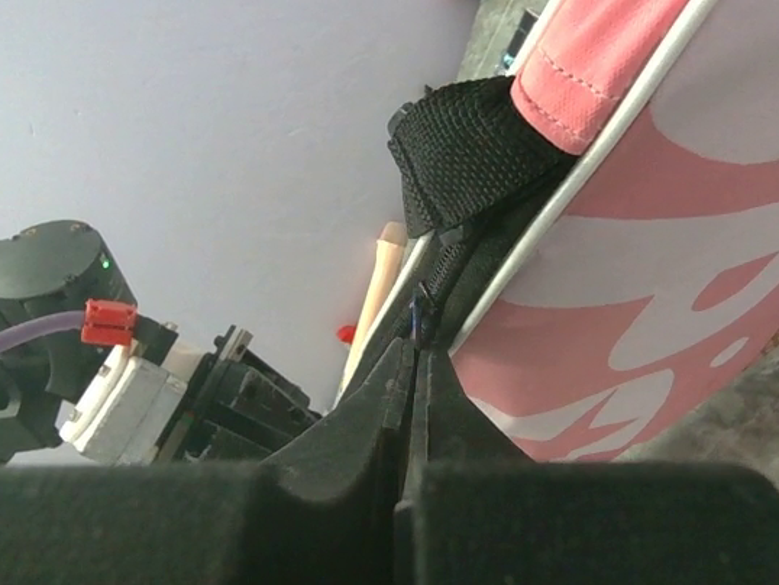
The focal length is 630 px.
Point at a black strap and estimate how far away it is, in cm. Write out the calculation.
Location: (471, 155)
Opposite edges: (438, 89), (496, 204)
Size in pixels = sqrt((496 - 438)**2 + (204 - 89)**2) = 129 px
Actual size ~ 2.3 cm
Depth = focal length * actual size / size in pixels = 630 * 2.3 / 129 = 11.2 cm
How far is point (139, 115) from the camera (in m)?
0.733
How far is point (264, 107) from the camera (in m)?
0.780
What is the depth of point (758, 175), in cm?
12.5
